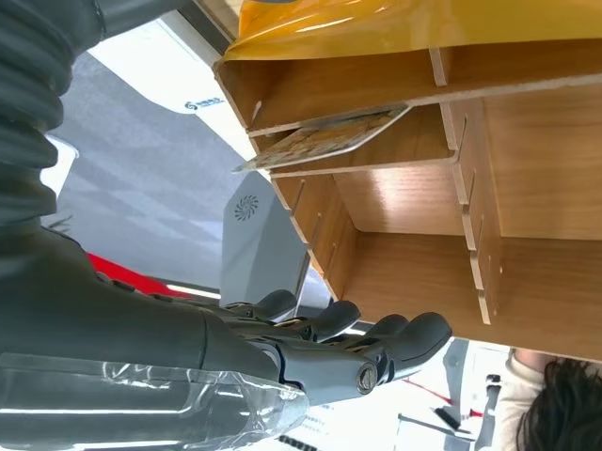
The camera is separated from the box at 585,188 by 184 mm.
The depth at point 213,51 is 239 mm.
Seen from the camera, point 526,176 lies further off than point 451,153 by about 43 mm.
The range from the camera to point 259,42 is 170 mm.
The straight-line distance between point 213,51 and the box at 585,188 is 204 mm.
